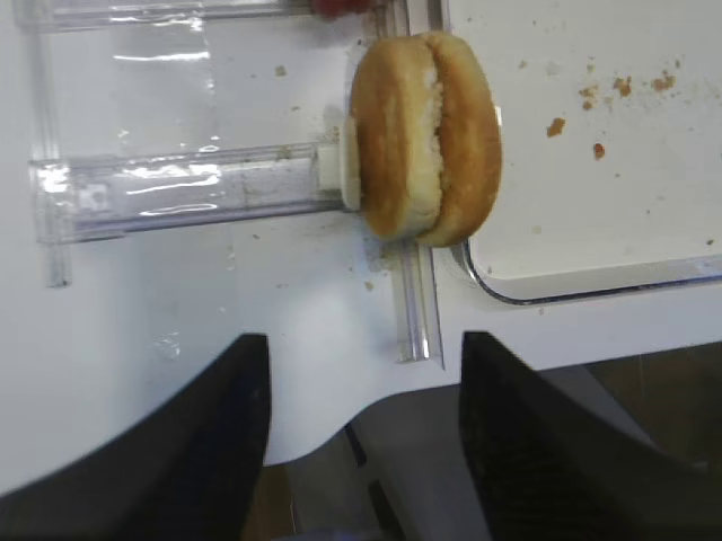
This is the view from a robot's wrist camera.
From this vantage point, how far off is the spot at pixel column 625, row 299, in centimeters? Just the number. 30.8
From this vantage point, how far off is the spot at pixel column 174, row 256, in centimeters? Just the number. 27.4
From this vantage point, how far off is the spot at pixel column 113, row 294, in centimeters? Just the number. 27.0
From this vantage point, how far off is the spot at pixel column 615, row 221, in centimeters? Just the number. 30.5
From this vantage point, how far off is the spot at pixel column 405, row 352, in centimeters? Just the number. 29.1
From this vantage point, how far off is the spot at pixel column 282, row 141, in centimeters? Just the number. 28.2
